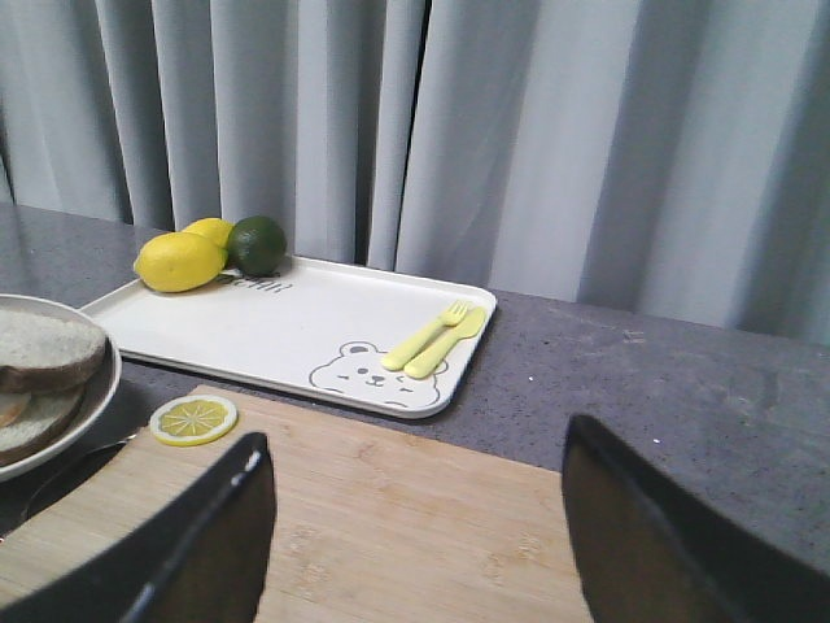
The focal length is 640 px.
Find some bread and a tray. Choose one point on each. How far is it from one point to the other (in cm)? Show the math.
Bread: at (47, 414), depth ≈ 41.9 cm
Tray: at (309, 330), depth ≈ 63.0 cm
Gap across the image ≈ 14.3 cm
Depth gap = 63.0 − 41.9 = 21.1 cm
Straight-line distance = √(gap across the image² + depth gap²) = √(14.3² + 21.1²) = 25.5 cm
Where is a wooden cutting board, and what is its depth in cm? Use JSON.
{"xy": [402, 526], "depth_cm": 37.7}
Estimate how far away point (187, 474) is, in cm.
40.9
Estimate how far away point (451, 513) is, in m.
0.39
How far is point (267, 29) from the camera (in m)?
0.78
